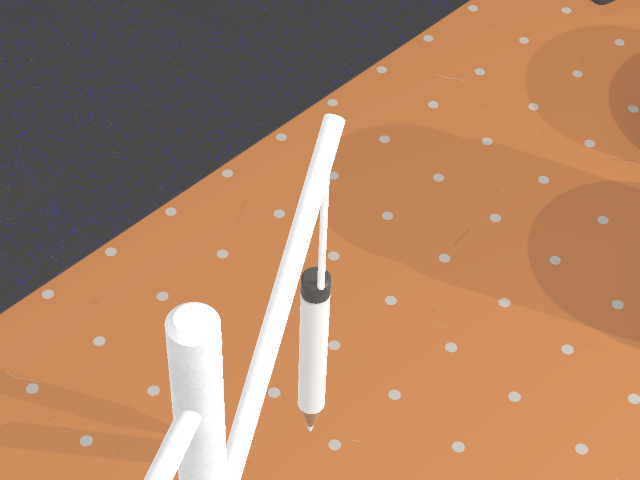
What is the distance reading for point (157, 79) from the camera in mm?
1752

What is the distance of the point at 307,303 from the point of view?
48.1cm

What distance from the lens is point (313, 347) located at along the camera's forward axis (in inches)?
19.64

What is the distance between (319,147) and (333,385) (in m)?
0.20

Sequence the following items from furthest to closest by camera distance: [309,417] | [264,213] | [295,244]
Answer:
[264,213]
[309,417]
[295,244]

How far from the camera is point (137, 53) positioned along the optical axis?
1.78m

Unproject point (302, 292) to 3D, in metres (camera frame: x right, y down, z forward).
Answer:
(-0.006, 0.018, 0.480)

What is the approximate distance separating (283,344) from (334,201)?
0.287ft

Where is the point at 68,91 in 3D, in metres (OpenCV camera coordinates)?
(-0.310, -0.183, 1.734)

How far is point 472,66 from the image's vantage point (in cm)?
73.1

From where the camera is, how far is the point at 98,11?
1.83 meters

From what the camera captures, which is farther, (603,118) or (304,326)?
(603,118)

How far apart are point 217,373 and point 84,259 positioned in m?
0.33

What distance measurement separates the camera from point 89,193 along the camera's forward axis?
1623 mm

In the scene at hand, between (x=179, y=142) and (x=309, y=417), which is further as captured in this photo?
(x=179, y=142)

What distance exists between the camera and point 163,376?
59.7 cm

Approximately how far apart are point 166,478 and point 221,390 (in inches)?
1.03

